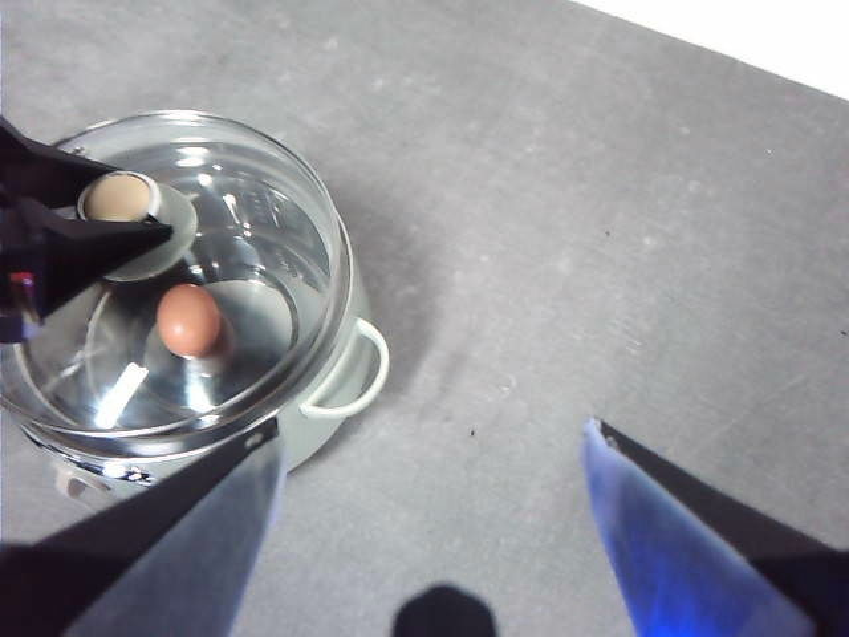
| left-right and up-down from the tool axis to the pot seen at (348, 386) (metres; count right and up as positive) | [-0.058, -0.117] |
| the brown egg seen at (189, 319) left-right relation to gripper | left |
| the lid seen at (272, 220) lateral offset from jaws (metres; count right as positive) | -0.127 |
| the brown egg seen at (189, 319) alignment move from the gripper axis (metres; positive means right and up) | [-0.175, -0.084] |
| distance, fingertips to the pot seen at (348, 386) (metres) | 0.275 |
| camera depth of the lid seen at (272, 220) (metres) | 0.471 |
